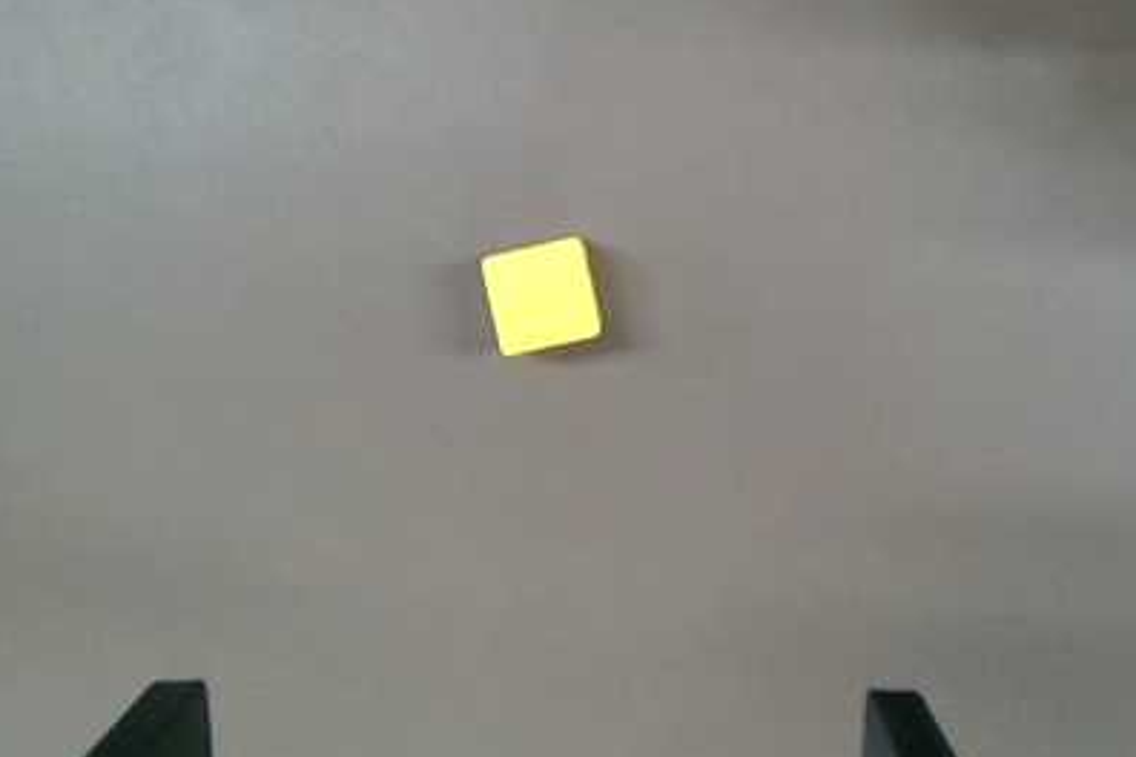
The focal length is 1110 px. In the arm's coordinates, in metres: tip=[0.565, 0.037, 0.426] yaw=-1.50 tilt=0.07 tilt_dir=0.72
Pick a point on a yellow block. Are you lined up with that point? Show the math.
Yellow block: at (546, 299)
Where the gripper would land: (628, 378)
Offset right in the image ≈ -0.038 m
Offset up in the image ≈ 0.045 m
Image right, in the arm's axes = (cos(yaw), sin(yaw)) = (cos(-1.50), sin(-1.50)) = (0.071, -0.997)
Image up, in the arm's axes = (-sin(yaw), cos(yaw)) = (0.997, 0.071)
Move = offset right * image right + offset up * image up = -0.038 * (0.071, -0.997) + 0.045 * (0.997, 0.071) = (0.042, 0.041) m
Target = tip + move = (0.565, 0.037) + (0.042, 0.041) = (0.607, 0.078) m
Length of the move = sqrt(0.042^2 + 0.041^2) = 0.059 m
Lined up (within 0.02 m)? 0.059 >= 0.02, so no
